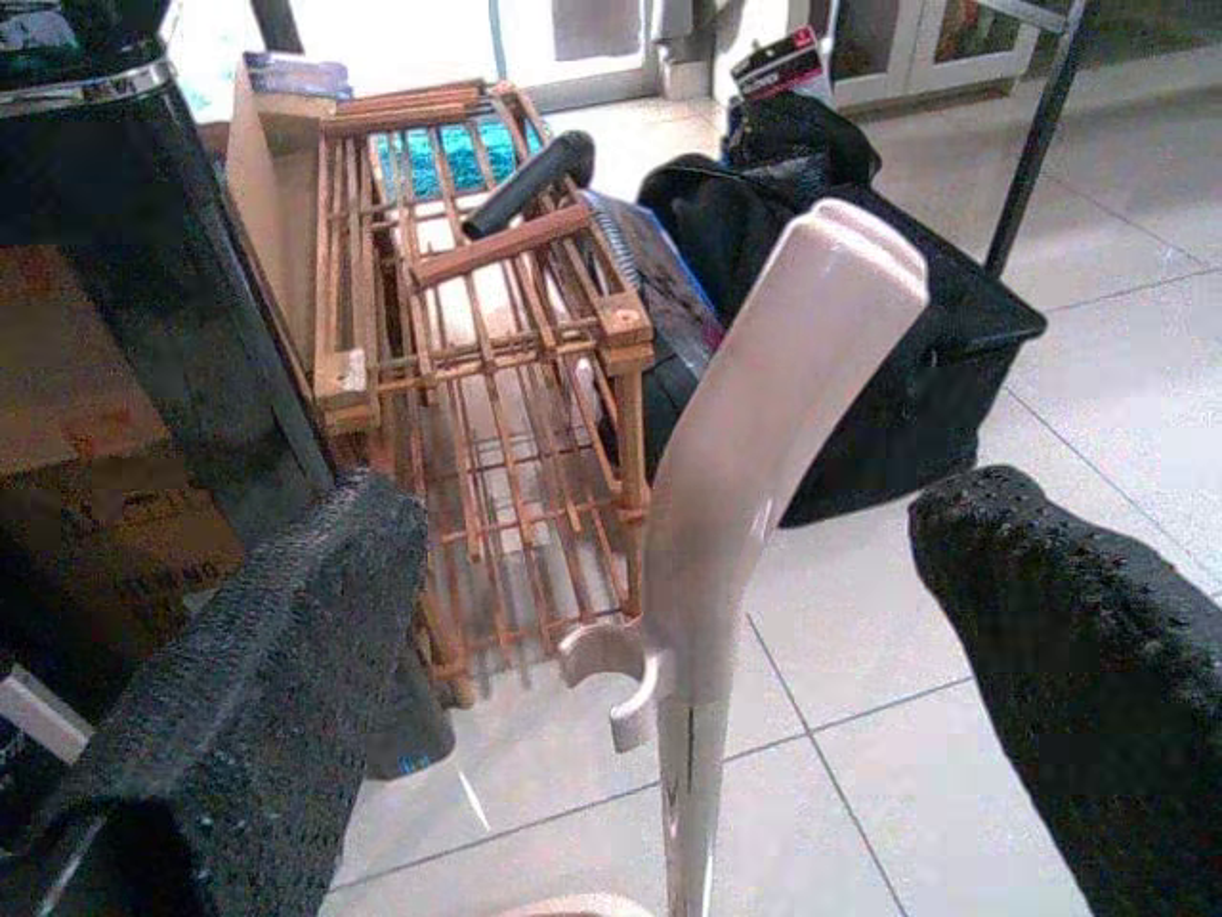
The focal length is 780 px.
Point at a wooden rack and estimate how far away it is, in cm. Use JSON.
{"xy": [472, 362], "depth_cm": 59.2}
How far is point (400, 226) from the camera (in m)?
0.71
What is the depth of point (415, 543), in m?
0.10
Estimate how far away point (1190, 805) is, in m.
0.07
